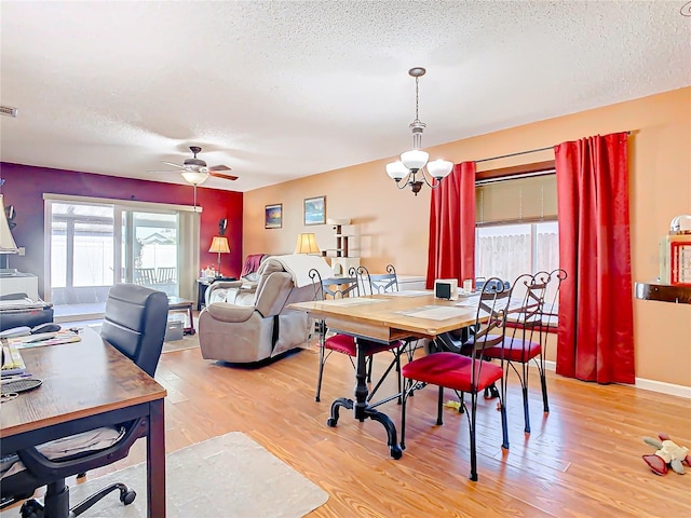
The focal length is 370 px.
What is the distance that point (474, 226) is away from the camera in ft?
13.8

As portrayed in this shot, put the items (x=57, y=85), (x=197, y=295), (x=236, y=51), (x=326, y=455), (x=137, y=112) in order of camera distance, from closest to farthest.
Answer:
(x=326, y=455)
(x=236, y=51)
(x=57, y=85)
(x=137, y=112)
(x=197, y=295)

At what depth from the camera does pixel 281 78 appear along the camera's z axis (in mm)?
2877

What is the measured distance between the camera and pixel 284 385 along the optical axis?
3.20m

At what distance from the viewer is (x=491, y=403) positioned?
9.45 ft

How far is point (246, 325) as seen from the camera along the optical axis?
11.8 ft

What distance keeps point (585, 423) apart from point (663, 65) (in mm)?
2568

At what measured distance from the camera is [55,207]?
6.36 meters

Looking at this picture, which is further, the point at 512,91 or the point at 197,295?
the point at 197,295

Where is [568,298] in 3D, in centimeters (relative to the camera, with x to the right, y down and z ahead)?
(207, 37, 347)

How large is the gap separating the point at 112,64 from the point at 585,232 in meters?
4.05

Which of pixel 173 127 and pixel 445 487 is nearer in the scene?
pixel 445 487

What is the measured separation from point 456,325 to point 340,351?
40.7 inches

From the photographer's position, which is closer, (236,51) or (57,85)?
(236,51)

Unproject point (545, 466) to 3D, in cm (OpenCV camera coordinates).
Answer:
(108, 112, 201)

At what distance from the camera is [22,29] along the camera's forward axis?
2230 mm

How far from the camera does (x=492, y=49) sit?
8.11 feet

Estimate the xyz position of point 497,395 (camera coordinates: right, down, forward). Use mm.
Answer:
(1160, 1044, 2859)

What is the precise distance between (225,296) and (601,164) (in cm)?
472

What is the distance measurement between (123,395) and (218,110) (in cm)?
316

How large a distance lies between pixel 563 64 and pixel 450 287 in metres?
1.79

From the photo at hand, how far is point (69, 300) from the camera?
22.4 feet

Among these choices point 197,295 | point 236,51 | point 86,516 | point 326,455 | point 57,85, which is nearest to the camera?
point 86,516
